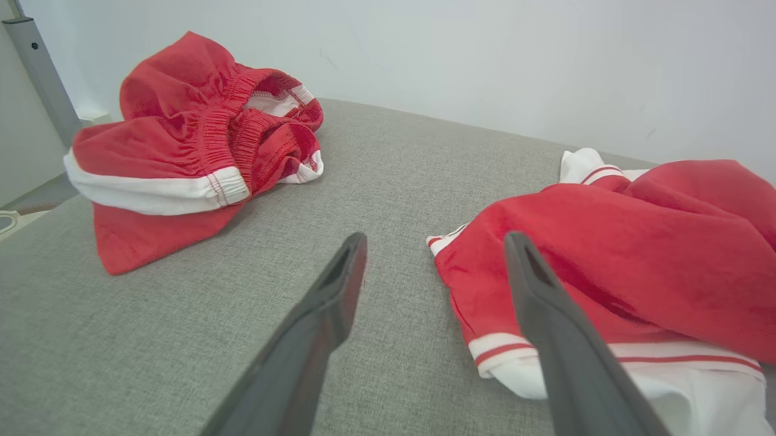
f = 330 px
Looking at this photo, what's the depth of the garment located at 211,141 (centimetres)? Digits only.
21.7
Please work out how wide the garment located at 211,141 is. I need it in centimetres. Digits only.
11.6
